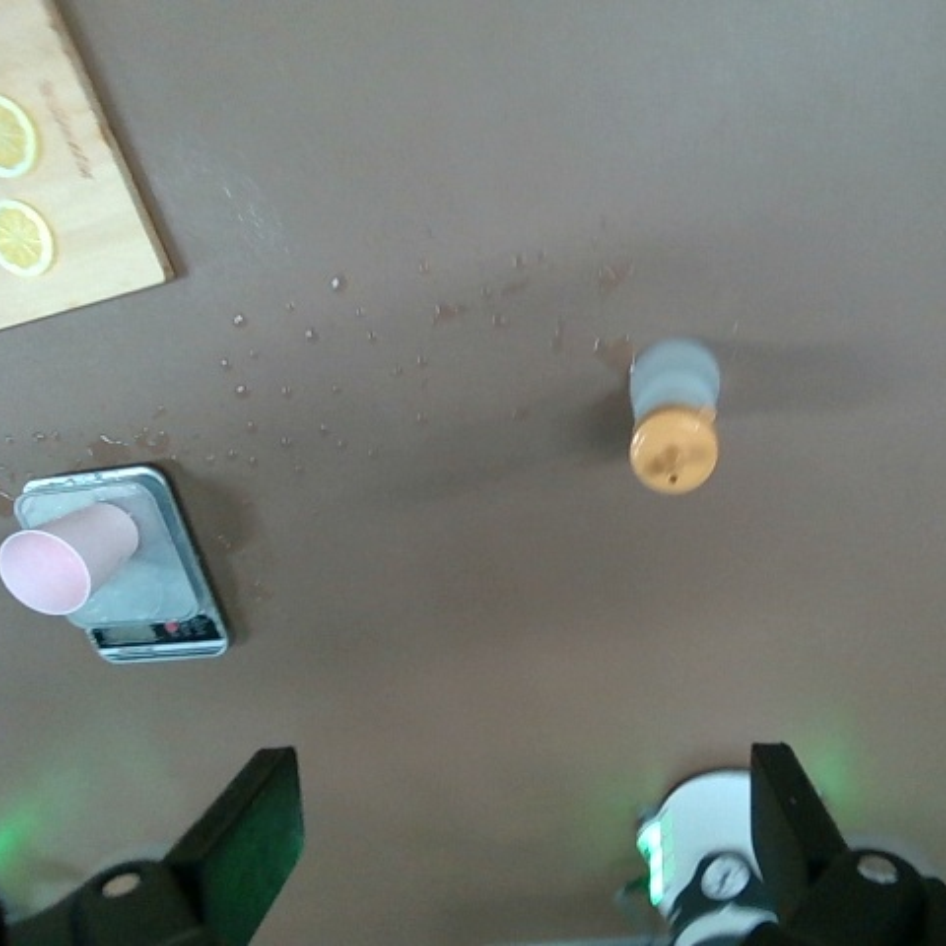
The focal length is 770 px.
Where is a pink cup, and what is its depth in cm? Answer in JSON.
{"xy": [54, 562], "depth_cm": 63.4}
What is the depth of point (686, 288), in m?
0.58
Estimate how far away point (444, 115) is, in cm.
55.3
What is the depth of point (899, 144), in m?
0.53
